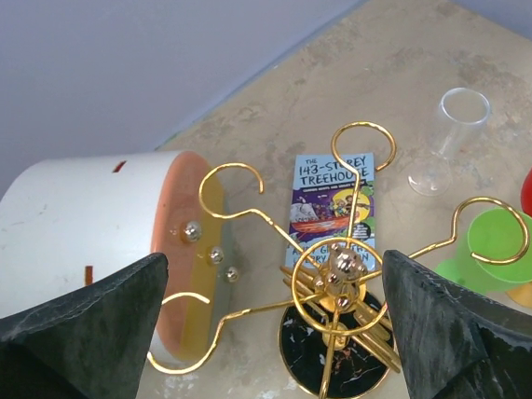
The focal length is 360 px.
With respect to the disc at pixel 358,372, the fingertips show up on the left side of the frame.
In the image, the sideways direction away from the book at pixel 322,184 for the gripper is left.
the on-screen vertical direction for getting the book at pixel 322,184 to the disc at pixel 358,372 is down
